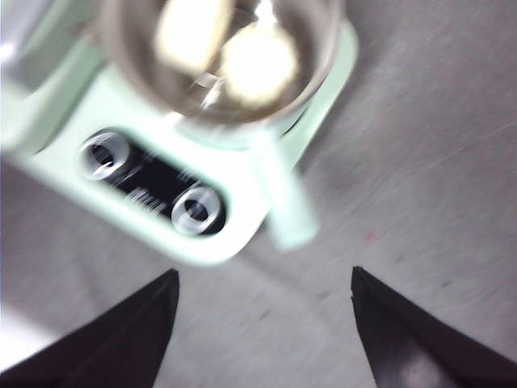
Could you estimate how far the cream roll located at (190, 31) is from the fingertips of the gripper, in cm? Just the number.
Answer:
20
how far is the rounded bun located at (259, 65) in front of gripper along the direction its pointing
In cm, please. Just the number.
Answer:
16
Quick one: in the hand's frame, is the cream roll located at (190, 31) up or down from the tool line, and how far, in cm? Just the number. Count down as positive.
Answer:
-8
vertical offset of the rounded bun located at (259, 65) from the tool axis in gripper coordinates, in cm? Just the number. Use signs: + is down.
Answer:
-6
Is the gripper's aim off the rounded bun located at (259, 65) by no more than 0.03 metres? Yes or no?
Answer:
no
